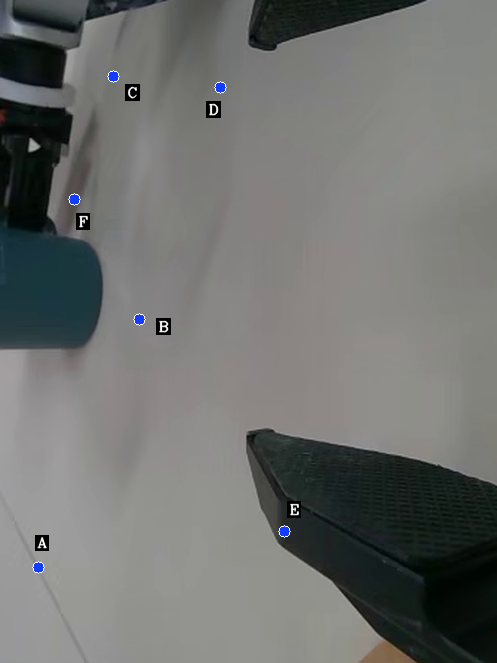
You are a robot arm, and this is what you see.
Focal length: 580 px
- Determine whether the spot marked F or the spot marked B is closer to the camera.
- The spot marked B
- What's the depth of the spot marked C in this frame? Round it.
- 36 centimetres
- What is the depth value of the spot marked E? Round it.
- 8 centimetres
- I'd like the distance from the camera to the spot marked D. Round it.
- 27 centimetres
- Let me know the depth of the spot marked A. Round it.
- 42 centimetres
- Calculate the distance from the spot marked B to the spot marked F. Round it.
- 13 centimetres
